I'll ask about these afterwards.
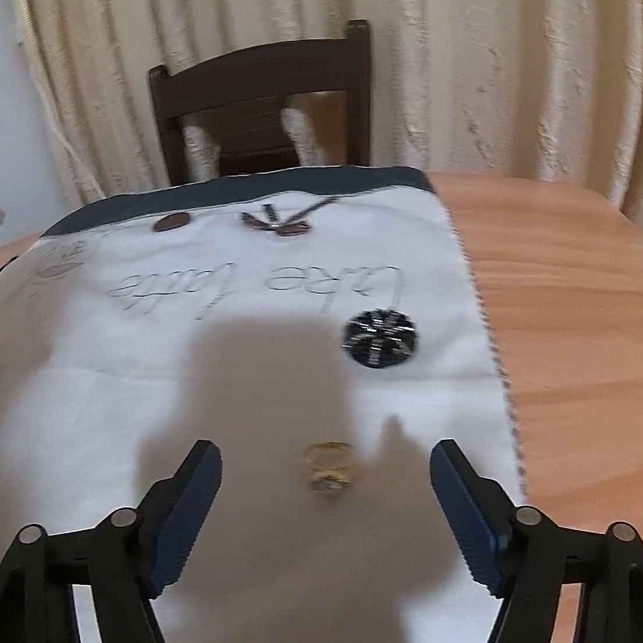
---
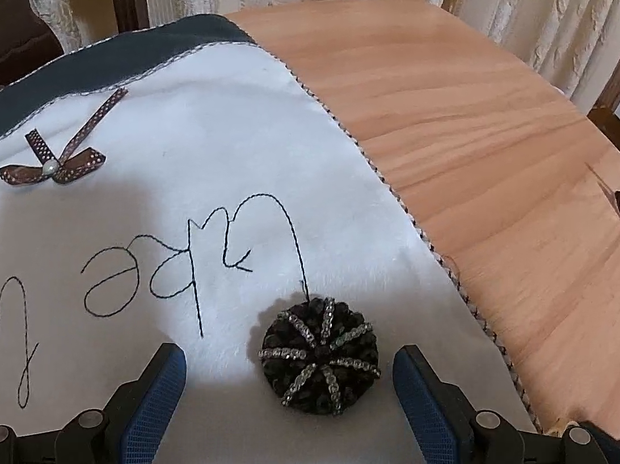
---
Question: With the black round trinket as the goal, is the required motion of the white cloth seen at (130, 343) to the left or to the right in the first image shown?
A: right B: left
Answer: A

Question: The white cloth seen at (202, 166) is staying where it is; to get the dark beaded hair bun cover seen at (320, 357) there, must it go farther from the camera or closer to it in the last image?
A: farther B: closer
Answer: A

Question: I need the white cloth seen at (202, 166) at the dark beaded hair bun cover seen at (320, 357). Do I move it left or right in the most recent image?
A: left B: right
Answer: B

